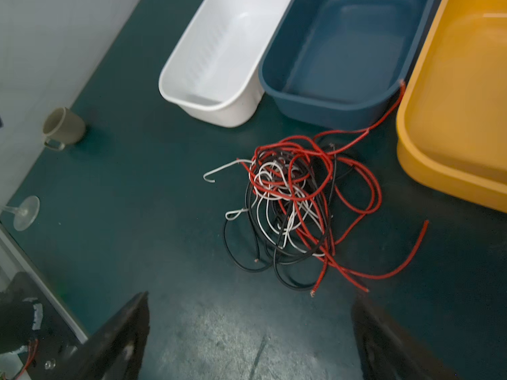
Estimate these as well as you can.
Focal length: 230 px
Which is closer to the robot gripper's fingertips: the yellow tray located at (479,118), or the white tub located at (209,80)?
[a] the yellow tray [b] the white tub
a
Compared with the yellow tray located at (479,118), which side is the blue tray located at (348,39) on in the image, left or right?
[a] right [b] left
b
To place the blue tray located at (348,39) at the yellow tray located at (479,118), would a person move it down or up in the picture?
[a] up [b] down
b
